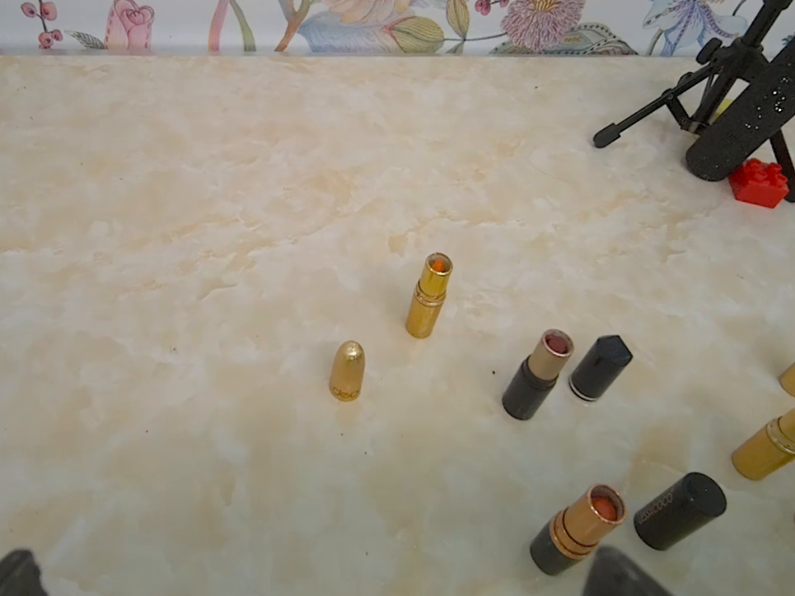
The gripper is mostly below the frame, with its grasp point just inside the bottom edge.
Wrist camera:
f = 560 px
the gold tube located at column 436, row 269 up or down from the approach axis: down
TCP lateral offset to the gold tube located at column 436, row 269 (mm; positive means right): 72
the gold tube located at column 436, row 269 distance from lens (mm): 333
